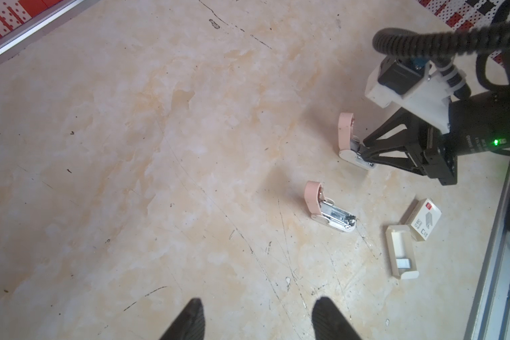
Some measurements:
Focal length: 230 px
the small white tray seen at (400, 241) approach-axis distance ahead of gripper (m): 0.191
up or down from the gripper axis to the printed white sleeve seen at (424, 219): down
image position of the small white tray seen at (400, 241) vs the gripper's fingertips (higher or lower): higher
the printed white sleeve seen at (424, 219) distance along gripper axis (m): 0.211
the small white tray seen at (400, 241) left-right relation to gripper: right
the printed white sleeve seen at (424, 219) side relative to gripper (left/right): right
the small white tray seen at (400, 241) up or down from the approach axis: down
